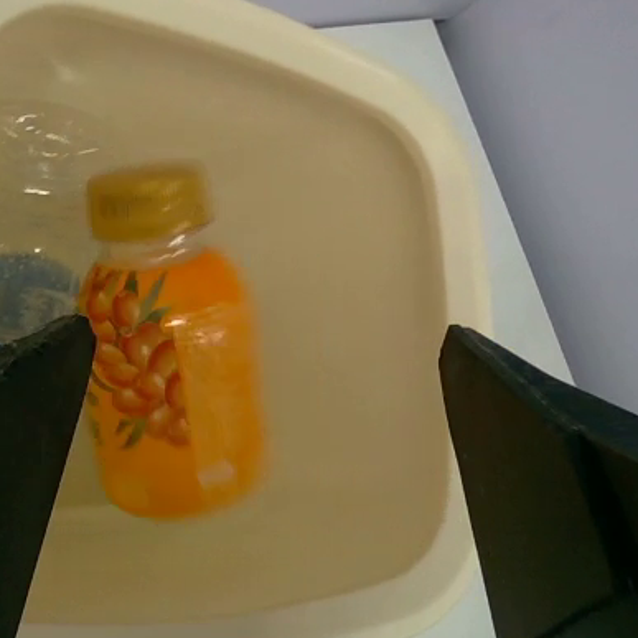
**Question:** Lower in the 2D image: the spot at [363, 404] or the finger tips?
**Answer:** the spot at [363, 404]

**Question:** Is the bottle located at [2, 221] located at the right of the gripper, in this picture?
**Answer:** nope

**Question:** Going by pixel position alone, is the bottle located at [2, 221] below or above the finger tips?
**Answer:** above

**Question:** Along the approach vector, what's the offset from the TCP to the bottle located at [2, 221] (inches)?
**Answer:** 5.1

